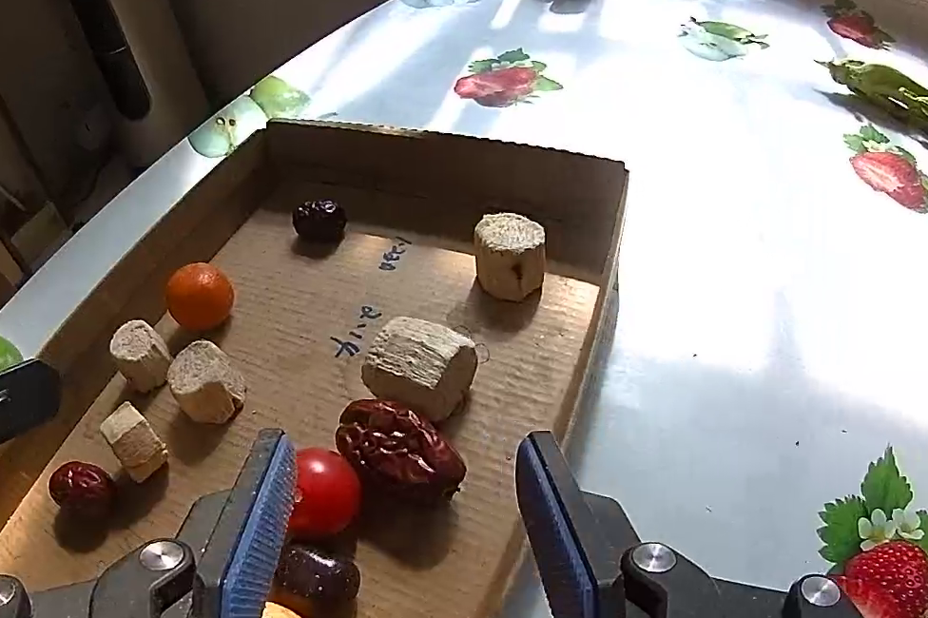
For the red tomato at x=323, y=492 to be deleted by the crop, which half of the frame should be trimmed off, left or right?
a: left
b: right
a

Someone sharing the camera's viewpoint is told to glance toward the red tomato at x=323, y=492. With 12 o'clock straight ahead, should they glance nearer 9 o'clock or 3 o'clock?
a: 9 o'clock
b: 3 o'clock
a

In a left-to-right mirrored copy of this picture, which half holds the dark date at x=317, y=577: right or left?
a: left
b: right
b

